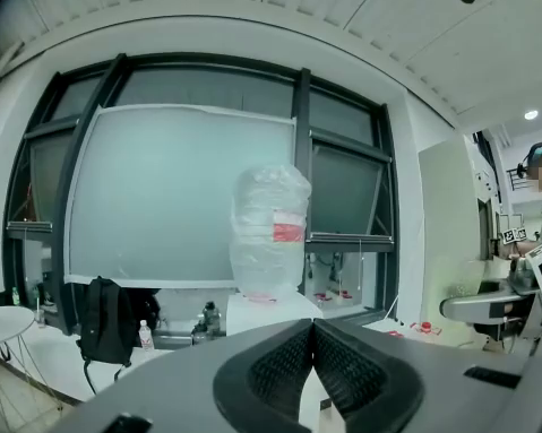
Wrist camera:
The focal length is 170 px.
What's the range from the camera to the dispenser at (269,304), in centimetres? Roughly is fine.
about 52 cm

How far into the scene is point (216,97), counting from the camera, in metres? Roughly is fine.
about 1.26 m

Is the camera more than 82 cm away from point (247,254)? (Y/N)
N

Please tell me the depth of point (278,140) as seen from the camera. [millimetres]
about 1221 mm

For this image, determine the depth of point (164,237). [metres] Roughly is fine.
about 1.01 m

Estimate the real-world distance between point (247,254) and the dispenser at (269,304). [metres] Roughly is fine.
about 0.19 m

